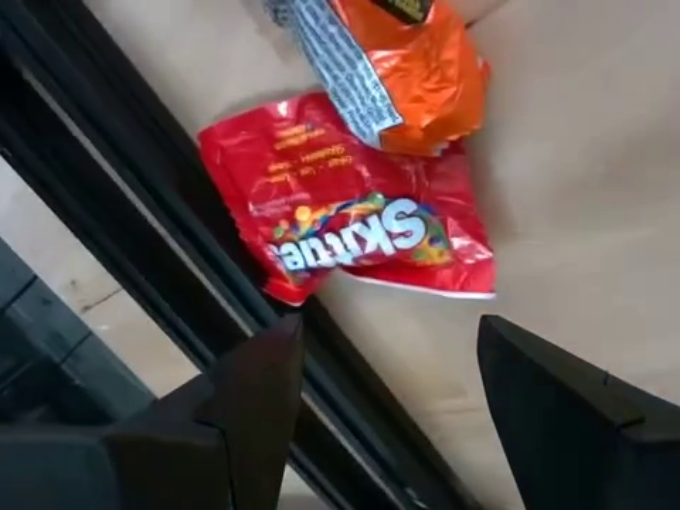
In the left-right direction, the red candy packet at (359, 225) is displaced from the claw by 0.9 centimetres left.
In the left-right direction, the black frame rail at (140, 213) is displaced from the claw by 9.2 centimetres left.
In the end effector frame, the vertical misalignment between the approach axis and the black frame rail at (140, 213) is 1.2 centimetres up.
Only counting the approach direction, the black frame rail at (140, 213) is forward of the fingertip plane by 7.3 centimetres.
In tool coordinates, the vertical delta from the gripper's pointing axis to the red candy packet at (359, 225) is 2.0 centimetres up.
Along where the gripper points, the separation between its tips and the red candy packet at (359, 225) is 2.8 centimetres.
